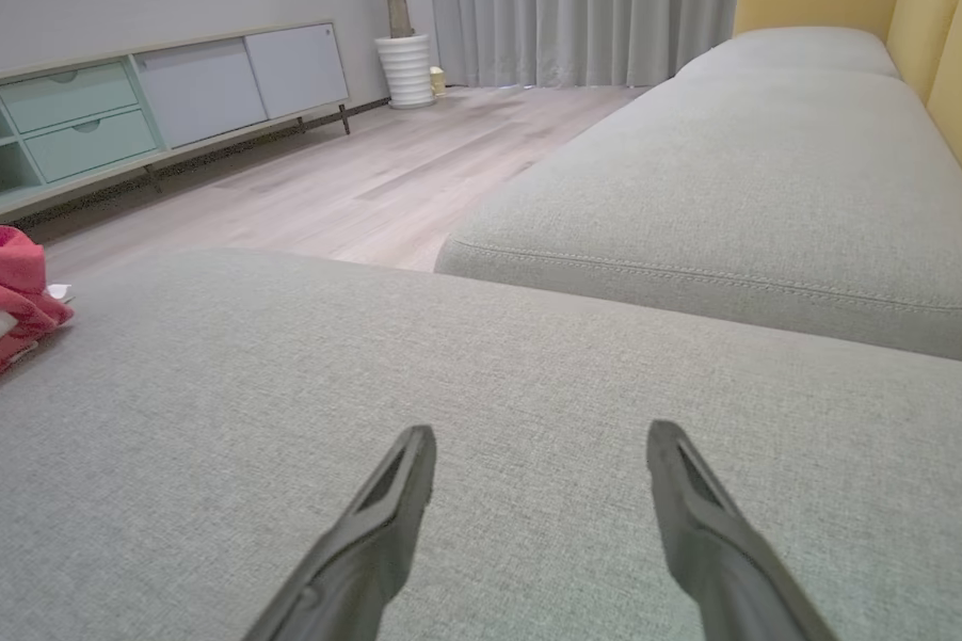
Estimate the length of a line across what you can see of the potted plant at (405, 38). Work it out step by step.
Actual span: about 31.1 cm
Endpoints: (375, 41), (429, 37)
Span in pixels = sqrt((429 - 375)^2 + (41 - 37)^2) = 54 px
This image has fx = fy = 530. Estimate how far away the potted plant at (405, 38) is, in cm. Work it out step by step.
Depth = focal length * actual span / span in pixels = 530 * 31.1 / 54 = 305.2 cm
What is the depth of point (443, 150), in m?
2.255
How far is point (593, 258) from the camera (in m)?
0.493
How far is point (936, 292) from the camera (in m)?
0.401
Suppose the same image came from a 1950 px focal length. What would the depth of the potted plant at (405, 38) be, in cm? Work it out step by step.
Depth = focal length * actual span / span in pixels = 1950 * 31.1 / 54 = 1123.1 cm
